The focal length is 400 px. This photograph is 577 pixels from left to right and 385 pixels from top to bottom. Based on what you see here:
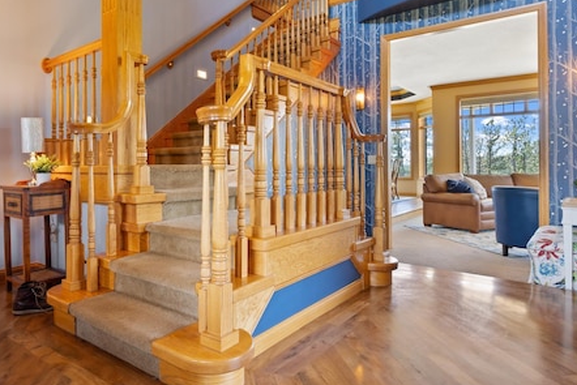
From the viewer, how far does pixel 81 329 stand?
227 centimetres

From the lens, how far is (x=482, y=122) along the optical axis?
10.1 m

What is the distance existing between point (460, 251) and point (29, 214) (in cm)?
473

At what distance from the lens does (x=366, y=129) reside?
16.7ft

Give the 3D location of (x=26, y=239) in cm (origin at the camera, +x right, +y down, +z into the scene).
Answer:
(-198, 36, 285)

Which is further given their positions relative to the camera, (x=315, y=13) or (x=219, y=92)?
(x=315, y=13)

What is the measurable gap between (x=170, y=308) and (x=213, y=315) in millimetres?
502

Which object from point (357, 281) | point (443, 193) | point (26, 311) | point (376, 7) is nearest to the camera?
point (26, 311)

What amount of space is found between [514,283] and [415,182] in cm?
939

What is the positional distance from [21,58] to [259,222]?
10.2ft

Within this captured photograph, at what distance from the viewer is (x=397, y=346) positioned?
237 cm

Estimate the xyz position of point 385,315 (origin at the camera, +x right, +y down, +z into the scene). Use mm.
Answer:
(627, 808, 2839)

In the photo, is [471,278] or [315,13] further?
[315,13]

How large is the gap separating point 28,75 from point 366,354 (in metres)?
3.82

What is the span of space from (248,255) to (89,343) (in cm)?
104

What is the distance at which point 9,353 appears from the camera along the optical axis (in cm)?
205

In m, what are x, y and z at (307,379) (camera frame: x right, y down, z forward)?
(0.08, 0.87, 1.97)

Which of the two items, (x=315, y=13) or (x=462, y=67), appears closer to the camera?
(x=315, y=13)

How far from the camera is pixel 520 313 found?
9.69ft

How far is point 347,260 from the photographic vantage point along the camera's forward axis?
317 centimetres

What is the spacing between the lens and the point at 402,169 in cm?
1314

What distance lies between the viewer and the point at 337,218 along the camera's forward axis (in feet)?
9.77

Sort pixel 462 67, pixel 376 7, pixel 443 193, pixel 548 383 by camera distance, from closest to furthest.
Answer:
1. pixel 548 383
2. pixel 376 7
3. pixel 443 193
4. pixel 462 67
